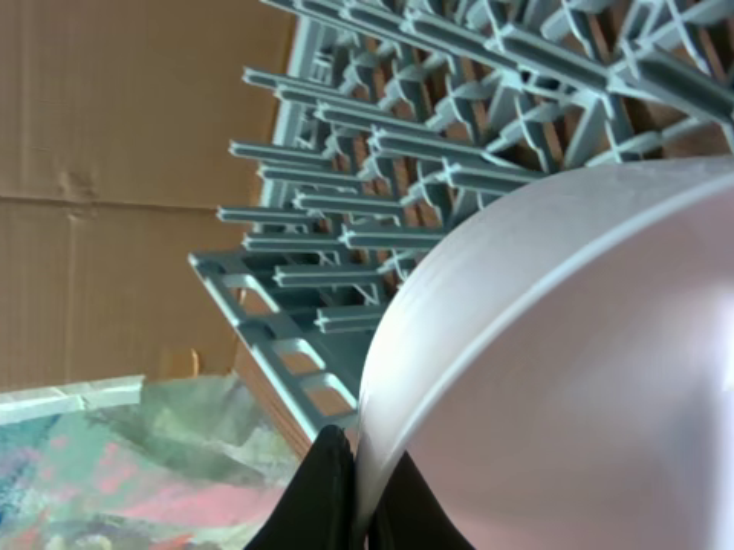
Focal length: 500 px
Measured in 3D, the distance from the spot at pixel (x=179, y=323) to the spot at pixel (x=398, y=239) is 14 in.
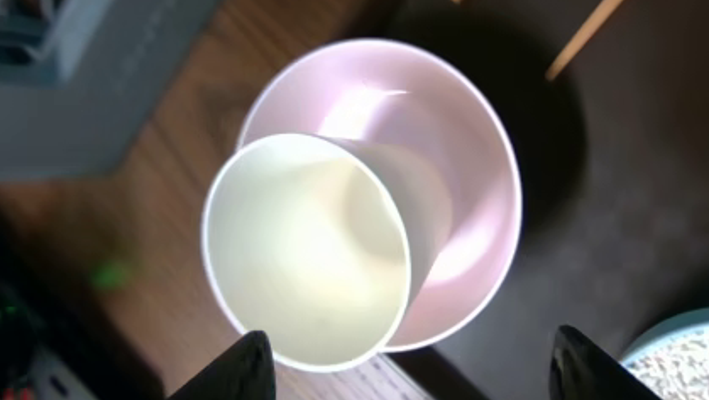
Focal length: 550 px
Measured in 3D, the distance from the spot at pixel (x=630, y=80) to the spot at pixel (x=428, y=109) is 3 in.
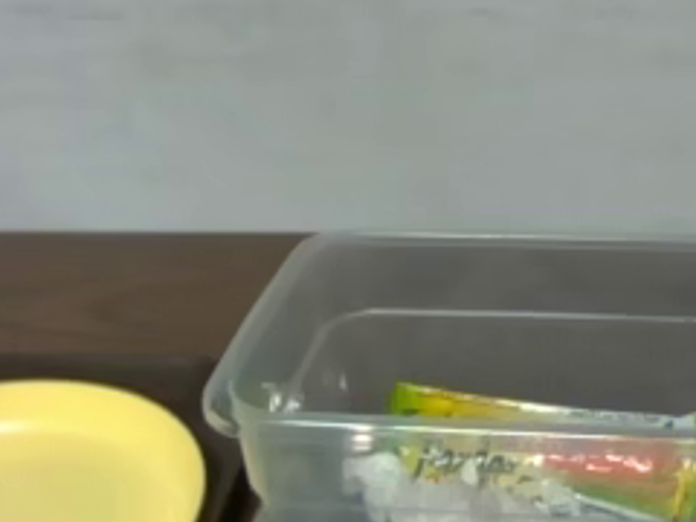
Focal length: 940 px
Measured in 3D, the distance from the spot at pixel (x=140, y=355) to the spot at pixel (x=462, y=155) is 9 in.
